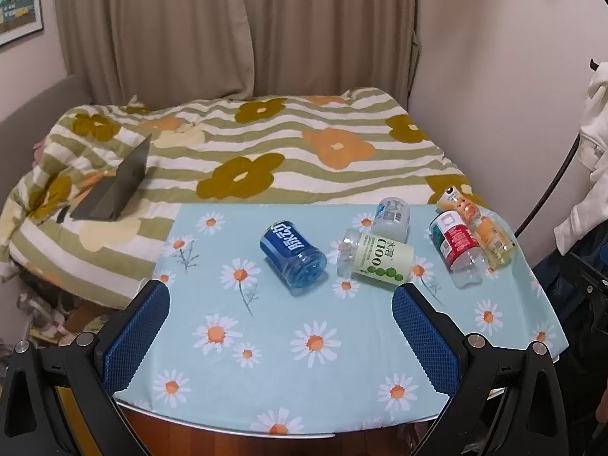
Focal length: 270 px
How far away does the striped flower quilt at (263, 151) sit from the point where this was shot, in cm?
96 cm
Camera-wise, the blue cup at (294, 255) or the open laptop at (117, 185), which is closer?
The blue cup
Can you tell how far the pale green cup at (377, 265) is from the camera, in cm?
35 cm
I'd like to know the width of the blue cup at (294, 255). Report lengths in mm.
64 mm
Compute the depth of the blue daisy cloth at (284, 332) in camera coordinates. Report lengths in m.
0.33 m
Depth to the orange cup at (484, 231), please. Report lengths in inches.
15 in
